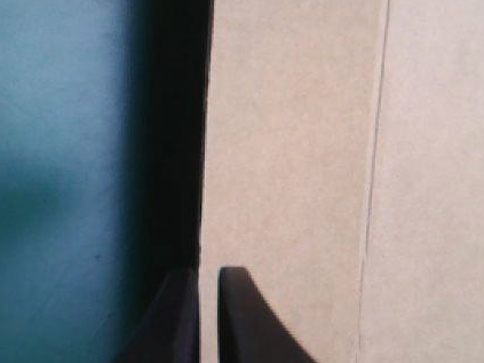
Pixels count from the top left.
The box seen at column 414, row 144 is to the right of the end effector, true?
Yes.
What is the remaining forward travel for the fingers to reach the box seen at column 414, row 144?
4.9 inches.
